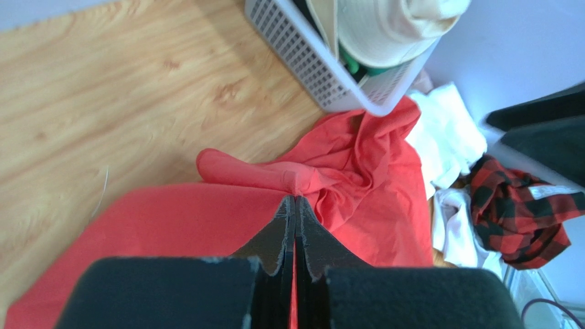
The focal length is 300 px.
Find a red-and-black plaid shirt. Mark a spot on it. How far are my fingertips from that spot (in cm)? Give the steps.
Where the fingertips would meet: at (295, 205), depth ~ 14.9 cm
Red-and-black plaid shirt: at (523, 207), depth ~ 53.5 cm
Forward = object depth - fingertip depth = 53.5 - 14.9 = 38.6 cm
Right of the fingertips ~ 41.4 cm
Down from the fingertips ~ 5.4 cm
Straight-line distance = sqrt(forward**2 + right**2 + down**2) = sqrt(38.6**2 + 41.4**2 + 5.4**2) = 56.9 cm
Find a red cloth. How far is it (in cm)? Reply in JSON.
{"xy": [350, 167], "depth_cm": 42.6}
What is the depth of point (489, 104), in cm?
60.1
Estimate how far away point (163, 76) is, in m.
0.341
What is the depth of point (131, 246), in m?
0.261
